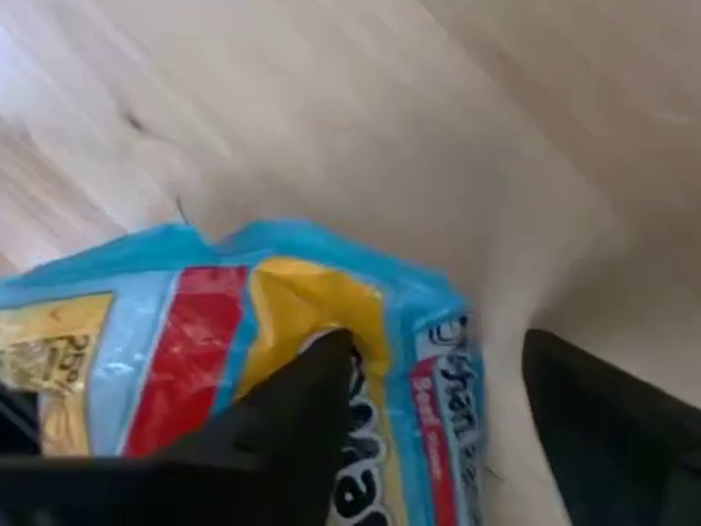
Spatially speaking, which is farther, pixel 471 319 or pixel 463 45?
pixel 471 319

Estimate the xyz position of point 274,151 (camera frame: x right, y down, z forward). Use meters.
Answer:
(-0.016, -0.024, 0.112)

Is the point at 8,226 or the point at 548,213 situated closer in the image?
the point at 548,213

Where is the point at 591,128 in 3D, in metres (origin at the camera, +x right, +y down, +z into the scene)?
(0.042, -0.024, 0.085)

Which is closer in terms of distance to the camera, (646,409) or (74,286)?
(646,409)

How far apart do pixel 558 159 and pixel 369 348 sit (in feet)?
0.166

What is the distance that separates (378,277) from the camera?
102mm

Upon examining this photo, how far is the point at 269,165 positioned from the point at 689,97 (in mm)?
82

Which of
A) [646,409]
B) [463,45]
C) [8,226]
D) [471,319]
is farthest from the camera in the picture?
[8,226]

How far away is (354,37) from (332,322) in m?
0.054

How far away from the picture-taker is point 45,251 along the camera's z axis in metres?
0.159

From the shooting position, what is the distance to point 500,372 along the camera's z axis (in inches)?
4.51

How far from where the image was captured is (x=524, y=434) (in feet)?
0.394

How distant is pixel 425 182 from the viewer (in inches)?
3.98

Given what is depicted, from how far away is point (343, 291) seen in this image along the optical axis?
0.326 feet

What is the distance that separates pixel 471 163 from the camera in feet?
0.314

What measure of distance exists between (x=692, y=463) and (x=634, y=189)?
51mm

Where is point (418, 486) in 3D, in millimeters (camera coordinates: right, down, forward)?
(14, 45, 99)

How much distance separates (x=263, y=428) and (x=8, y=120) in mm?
125

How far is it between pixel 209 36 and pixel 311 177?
0.035 meters

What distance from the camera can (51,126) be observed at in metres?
0.135

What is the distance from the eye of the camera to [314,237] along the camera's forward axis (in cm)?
11.3

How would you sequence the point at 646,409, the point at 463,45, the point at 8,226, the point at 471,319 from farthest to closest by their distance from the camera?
the point at 8,226 > the point at 471,319 > the point at 463,45 > the point at 646,409
